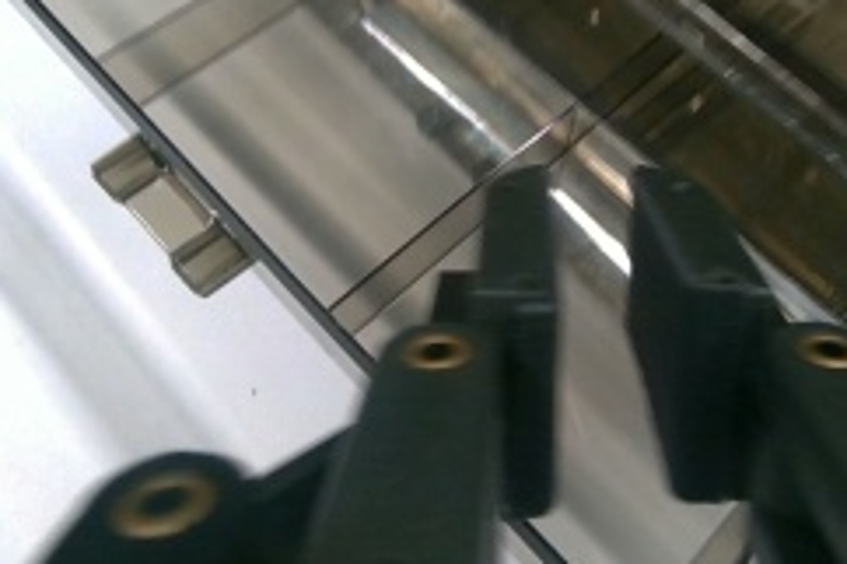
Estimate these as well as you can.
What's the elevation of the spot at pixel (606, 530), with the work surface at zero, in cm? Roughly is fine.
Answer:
0 cm.
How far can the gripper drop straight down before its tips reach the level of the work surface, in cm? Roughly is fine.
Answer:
11 cm.
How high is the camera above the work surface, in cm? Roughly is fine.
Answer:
21 cm.
